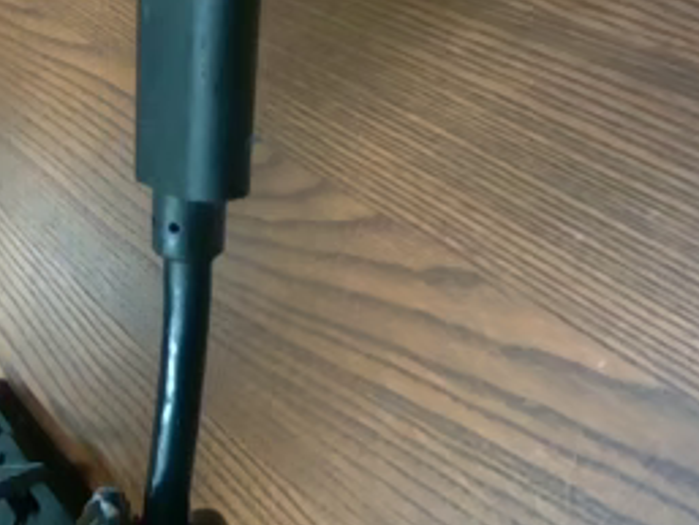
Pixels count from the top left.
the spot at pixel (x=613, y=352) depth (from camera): 0.306 m
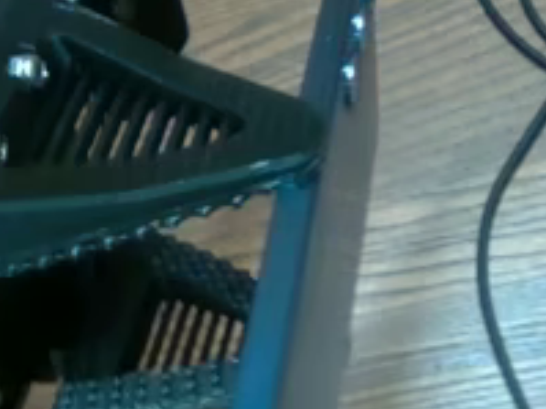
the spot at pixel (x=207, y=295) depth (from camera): 0.251 m
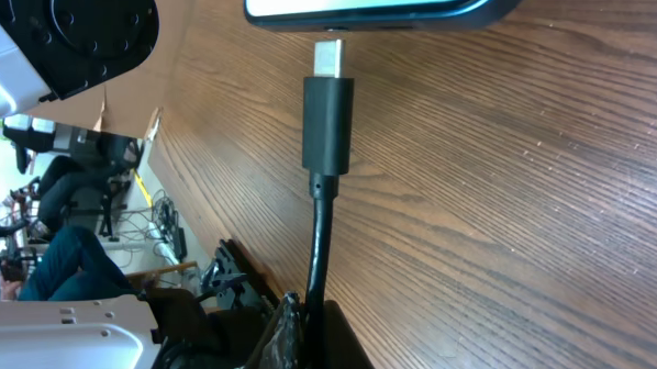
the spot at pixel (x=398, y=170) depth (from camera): 0.344 m
